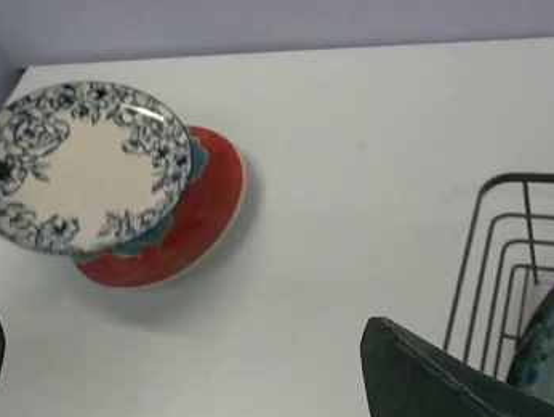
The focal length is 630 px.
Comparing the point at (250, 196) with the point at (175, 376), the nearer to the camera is the point at (175, 376).
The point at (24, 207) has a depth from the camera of 57 cm.
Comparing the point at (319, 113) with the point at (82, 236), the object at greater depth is the point at (319, 113).
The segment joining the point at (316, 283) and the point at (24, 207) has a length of 28 cm.
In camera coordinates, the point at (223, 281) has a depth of 62 cm.
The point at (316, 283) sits 58 cm from the camera.
